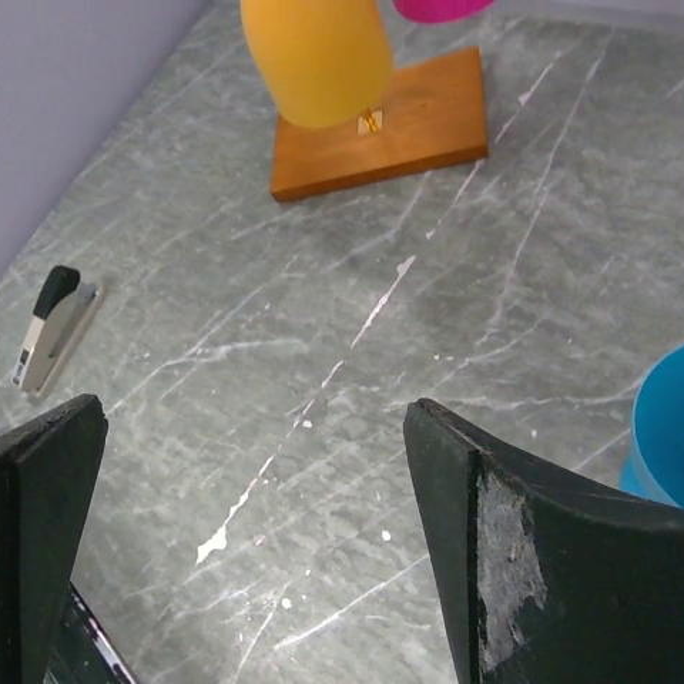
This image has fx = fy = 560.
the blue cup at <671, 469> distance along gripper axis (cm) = 6
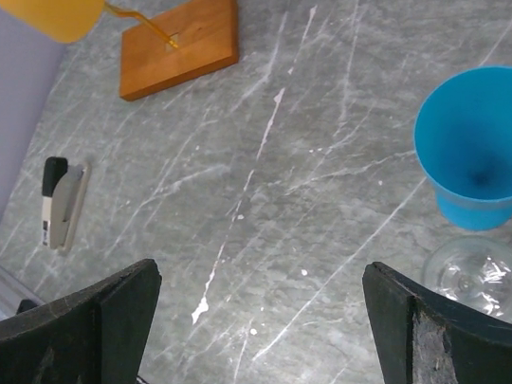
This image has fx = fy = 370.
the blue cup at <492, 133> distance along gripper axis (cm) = 15
